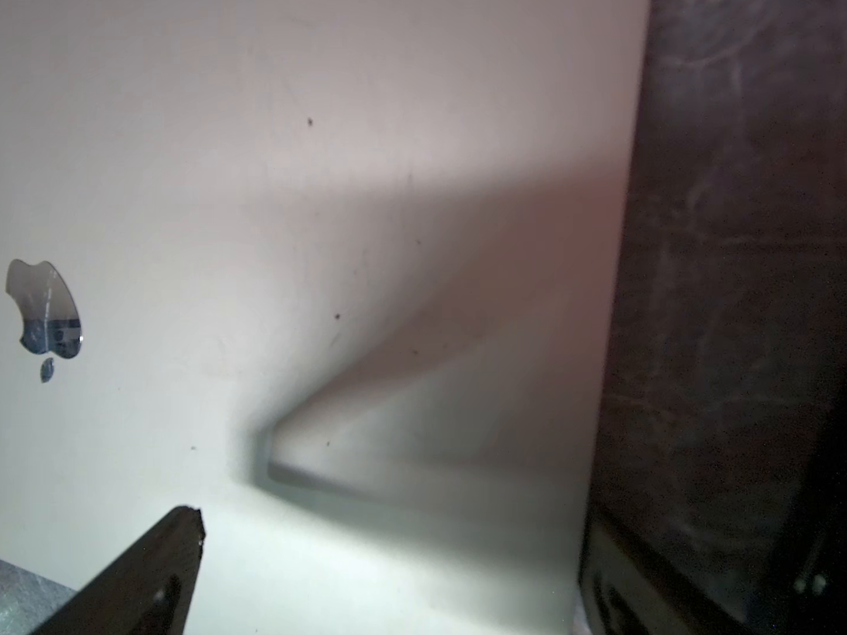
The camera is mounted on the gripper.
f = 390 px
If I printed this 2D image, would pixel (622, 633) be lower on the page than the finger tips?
yes
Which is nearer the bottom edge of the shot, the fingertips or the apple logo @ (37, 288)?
the fingertips
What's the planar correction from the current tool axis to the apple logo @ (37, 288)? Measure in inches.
4.2 inches left; 1.5 inches up
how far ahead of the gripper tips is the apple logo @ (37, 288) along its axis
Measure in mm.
48 millimetres
